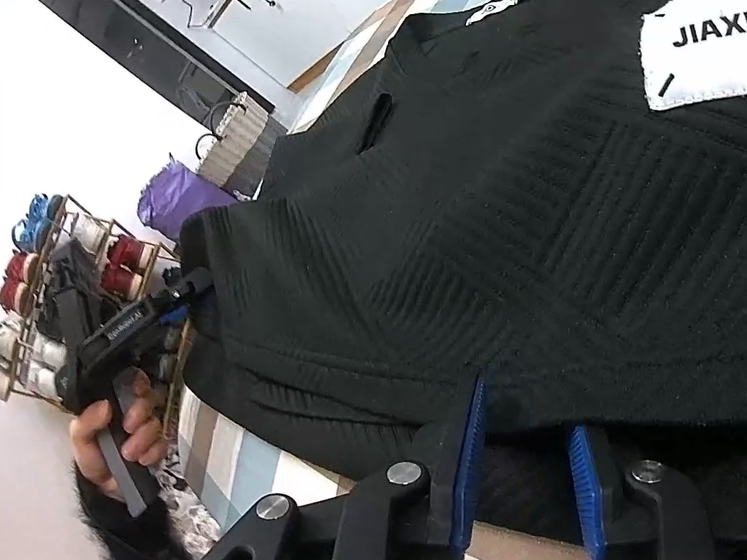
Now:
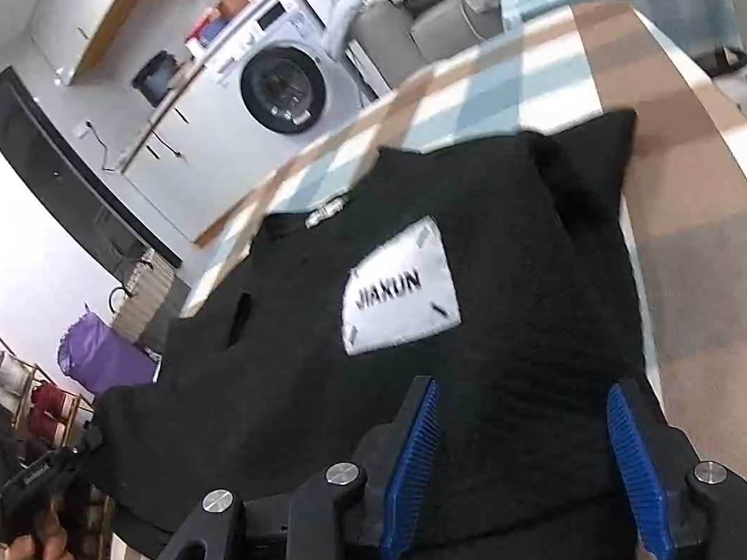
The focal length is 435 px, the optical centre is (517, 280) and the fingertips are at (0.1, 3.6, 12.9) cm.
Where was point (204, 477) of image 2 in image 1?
[331, 317]
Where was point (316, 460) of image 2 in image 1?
[559, 276]
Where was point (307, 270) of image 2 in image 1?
[479, 64]
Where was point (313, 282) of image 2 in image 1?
[490, 75]
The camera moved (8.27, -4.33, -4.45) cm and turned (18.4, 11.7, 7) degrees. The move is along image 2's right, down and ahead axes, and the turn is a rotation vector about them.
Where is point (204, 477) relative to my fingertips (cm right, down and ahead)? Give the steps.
Same point in image 1: (331, 317)
Lens distortion: too large to triangulate
Depth by eye ≈ 21.7 cm
Right of the camera ≈ -21.4 cm
Down from the camera ≈ 13.5 cm
Offset = (right, down, depth) - fingertips = (-21.4, 13.5, 21.7) - (0.1, 3.6, 12.9) = (-21.5, 9.9, 8.8) cm
Between the fingers? no
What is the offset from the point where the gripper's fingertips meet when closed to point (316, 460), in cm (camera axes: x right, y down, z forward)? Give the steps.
Same point in image 1: (559, 276)
Lens distortion: too large to triangulate
Depth by eye ≈ 18.3 cm
Right of the camera ≈ -9.8 cm
Down from the camera ≈ 8.8 cm
Offset = (right, down, depth) - fingertips = (-9.8, 8.8, 18.3) - (0.1, 3.6, 12.9) = (-9.9, 5.2, 5.4) cm
Between the fingers? no
